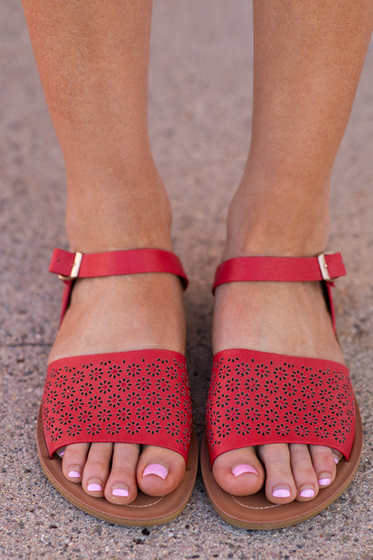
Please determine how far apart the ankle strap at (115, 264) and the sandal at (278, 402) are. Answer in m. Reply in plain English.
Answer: A string stretched from the ankle strap at (115, 264) to the sandal at (278, 402) would measure 0.140 m.
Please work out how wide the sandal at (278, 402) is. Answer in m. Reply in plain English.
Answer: The sandal at (278, 402) is roughly 0.091 m across.
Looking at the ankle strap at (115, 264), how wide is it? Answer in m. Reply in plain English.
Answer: The real-world width of the ankle strap at (115, 264) is close to 0.016 m.
